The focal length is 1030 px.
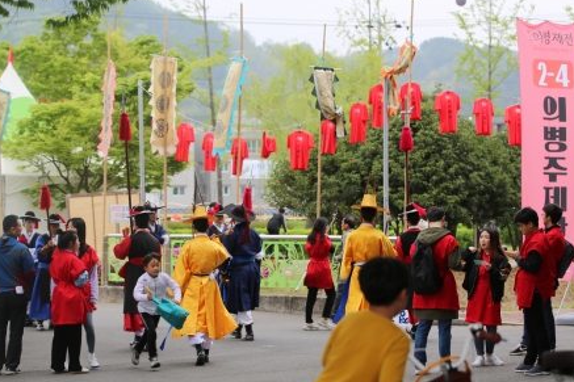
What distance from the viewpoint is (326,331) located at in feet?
54.9

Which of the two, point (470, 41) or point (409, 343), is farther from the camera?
point (470, 41)

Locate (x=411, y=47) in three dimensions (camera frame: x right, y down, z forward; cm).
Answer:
(269, -309, 2212)

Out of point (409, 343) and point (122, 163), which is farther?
point (122, 163)

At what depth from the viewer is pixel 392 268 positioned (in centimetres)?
495

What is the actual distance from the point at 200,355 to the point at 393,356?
8335 mm

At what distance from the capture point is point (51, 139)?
33.0m

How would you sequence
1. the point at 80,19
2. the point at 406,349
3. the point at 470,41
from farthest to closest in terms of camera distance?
the point at 470,41 → the point at 80,19 → the point at 406,349

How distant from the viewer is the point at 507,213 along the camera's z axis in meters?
35.2

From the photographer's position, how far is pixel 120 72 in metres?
37.9

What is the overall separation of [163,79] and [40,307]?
26.3ft

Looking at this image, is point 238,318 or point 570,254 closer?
point 570,254

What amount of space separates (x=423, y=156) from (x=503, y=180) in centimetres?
354

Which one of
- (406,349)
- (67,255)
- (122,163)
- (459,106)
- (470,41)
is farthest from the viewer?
(470,41)

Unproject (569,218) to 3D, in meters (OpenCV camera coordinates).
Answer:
(4.42, 0.43, 16.05)

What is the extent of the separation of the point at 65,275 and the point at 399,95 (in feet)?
45.2

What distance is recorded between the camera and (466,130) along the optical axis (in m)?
34.1

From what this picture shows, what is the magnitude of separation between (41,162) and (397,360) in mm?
30687

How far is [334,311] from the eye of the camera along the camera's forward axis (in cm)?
1674

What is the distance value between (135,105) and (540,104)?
2142 centimetres

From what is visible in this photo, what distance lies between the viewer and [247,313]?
15.7m

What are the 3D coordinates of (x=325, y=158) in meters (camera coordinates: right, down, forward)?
(1.31, -1.13, 35.46)

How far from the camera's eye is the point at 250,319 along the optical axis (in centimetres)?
1576
